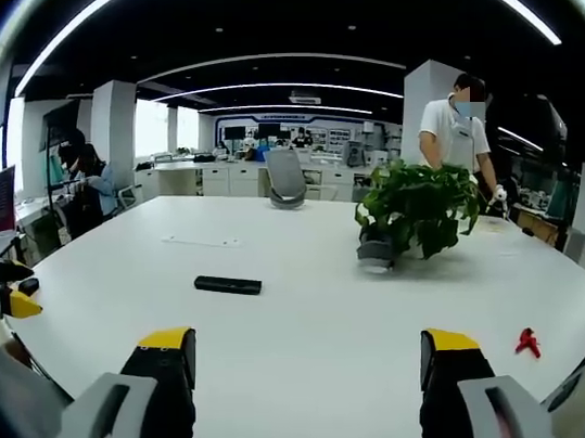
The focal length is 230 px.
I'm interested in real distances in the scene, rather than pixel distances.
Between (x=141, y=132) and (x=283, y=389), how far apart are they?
5725 millimetres

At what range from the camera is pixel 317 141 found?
203.51 inches

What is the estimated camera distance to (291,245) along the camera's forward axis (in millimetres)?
676

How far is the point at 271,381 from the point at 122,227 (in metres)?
0.872

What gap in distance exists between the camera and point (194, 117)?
542.1 cm

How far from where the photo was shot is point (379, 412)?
19.7 centimetres

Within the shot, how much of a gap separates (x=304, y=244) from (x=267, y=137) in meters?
4.952

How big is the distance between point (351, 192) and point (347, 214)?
5.877 feet

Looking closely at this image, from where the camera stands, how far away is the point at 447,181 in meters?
0.488

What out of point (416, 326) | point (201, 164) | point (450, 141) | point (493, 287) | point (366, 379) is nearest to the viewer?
point (366, 379)

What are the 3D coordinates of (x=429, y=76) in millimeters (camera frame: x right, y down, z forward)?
(1608, -1768, 2009)

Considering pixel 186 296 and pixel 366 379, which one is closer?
pixel 366 379

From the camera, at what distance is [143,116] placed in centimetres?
413.6

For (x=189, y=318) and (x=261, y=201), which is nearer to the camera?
(x=189, y=318)

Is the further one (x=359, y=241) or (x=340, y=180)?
(x=340, y=180)

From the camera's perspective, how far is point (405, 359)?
0.278 m

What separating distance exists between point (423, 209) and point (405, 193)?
66mm

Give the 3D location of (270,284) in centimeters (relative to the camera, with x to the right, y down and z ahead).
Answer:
(-4.9, 14.3, 48.5)

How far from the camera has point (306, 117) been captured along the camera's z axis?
522.3cm

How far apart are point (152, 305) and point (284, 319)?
273 millimetres

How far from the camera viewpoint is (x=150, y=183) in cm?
291.6

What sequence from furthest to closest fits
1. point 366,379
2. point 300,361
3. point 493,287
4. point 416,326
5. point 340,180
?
1. point 340,180
2. point 493,287
3. point 416,326
4. point 300,361
5. point 366,379

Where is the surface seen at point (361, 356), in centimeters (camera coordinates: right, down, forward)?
(10.5, 21.3, 29.7)
